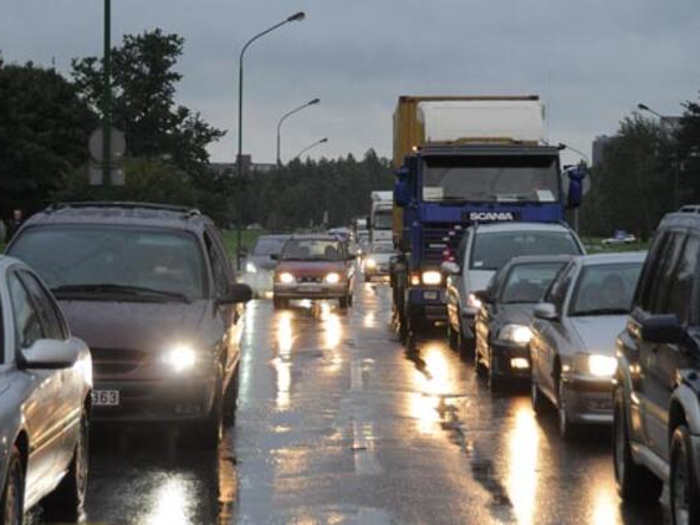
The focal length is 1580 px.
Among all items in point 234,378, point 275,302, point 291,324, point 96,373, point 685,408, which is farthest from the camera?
point 275,302

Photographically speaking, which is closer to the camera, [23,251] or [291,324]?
[23,251]

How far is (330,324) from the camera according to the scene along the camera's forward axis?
30379 mm

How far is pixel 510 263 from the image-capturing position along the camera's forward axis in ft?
62.7

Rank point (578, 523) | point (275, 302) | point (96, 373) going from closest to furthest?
point (578, 523), point (96, 373), point (275, 302)

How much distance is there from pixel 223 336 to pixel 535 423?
3.15m

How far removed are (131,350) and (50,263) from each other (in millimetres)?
1757

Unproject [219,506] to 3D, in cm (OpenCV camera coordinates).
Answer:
(-79, 149, 965)

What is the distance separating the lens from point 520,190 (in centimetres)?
2603

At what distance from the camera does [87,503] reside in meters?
9.86

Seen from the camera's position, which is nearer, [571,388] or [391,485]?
[391,485]

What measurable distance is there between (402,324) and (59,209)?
1550 centimetres

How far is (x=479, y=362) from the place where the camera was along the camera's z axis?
1916 centimetres

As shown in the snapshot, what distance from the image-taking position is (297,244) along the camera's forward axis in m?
38.8

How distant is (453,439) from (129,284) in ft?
9.65

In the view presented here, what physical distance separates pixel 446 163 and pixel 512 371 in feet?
32.1

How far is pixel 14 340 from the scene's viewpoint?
26.1 feet

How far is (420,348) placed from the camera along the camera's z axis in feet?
77.4

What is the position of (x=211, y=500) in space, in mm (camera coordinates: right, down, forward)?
(-861, 1485, 9890)

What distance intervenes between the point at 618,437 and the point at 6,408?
14.4ft

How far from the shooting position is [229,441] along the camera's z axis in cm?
1282

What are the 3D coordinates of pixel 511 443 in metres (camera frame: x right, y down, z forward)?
(1.30, 1.45, 12.73)

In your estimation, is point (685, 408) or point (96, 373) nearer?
point (685, 408)
